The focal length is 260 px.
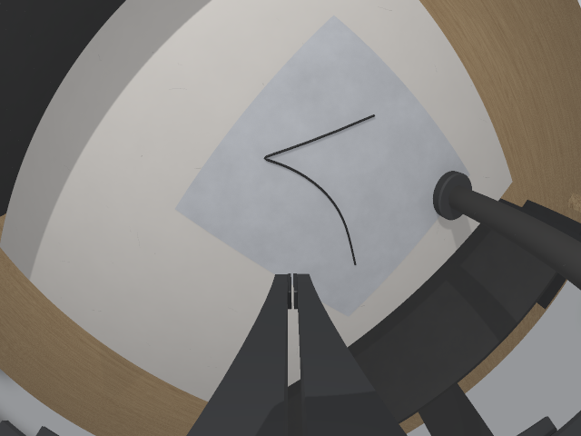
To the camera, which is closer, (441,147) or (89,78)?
(89,78)

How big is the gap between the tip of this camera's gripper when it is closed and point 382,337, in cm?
70.0

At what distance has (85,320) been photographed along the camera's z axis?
1.301 feet

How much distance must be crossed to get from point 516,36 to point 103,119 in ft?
8.053

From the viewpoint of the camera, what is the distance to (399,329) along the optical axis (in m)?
0.651

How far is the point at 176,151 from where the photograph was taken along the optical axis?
32.7 centimetres

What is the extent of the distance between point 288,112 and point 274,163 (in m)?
0.073

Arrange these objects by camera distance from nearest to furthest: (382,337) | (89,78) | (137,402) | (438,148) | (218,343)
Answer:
1. (89,78)
2. (438,148)
3. (218,343)
4. (382,337)
5. (137,402)

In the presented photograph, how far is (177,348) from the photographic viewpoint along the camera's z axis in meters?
0.447

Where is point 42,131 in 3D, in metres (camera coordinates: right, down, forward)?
(-0.410, -0.143, 0.267)

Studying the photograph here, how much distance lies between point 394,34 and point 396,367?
74.3 centimetres

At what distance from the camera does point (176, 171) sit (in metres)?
0.336

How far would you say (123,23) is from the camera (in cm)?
24.3

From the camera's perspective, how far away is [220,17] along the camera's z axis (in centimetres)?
27.0

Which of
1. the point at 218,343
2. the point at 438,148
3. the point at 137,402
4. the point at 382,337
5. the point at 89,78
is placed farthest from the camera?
the point at 137,402

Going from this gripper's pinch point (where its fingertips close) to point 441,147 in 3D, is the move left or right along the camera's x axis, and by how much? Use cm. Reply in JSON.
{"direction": "right", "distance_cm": 26.0}

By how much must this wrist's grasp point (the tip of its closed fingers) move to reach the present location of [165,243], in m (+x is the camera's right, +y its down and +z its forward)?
(-0.196, 0.011, 0.254)

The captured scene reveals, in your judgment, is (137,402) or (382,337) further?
(137,402)

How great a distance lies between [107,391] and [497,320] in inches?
112.73

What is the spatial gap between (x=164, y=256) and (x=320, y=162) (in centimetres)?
28.3

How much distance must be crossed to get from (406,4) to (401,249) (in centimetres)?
43.3

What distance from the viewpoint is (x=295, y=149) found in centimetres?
35.1

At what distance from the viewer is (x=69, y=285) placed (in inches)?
14.39

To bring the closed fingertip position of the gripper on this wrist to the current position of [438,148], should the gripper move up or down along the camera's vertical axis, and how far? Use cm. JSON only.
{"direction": "up", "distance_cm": 14.8}

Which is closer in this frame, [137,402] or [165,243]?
[165,243]

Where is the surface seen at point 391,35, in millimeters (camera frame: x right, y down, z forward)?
(156, -281, 308)

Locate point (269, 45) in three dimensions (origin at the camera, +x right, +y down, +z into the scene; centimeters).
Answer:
(-2.9, -23.3, 29.5)
